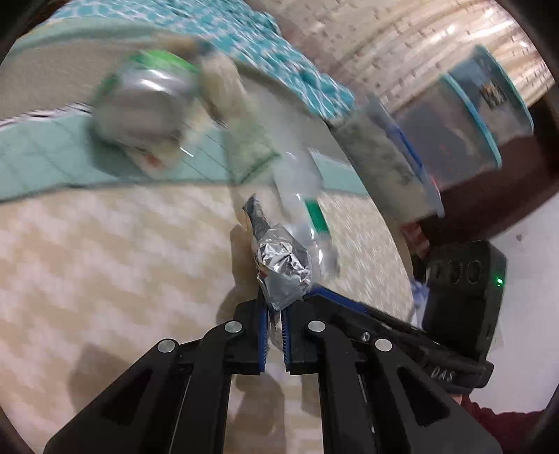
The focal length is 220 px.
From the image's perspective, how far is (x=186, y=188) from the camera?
14.7cm

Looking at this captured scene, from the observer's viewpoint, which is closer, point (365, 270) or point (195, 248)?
point (195, 248)

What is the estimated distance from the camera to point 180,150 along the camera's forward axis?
155 mm

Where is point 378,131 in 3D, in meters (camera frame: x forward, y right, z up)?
(0.567, 0.328, 0.331)

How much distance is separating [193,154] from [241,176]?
47mm

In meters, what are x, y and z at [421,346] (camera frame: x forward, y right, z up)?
(0.077, 0.073, -0.055)

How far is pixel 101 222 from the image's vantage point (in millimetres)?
92

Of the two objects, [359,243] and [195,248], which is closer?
[195,248]

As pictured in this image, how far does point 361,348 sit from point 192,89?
0.553 feet

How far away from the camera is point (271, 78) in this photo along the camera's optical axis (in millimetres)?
374

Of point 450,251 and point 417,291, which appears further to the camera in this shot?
point 417,291

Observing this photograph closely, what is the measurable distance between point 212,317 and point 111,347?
0.205 ft

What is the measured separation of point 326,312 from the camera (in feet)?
0.377

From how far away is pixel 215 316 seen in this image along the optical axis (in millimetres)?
117

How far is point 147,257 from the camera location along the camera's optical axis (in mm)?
105

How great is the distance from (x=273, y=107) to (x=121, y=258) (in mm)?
361

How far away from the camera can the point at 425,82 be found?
0.773m
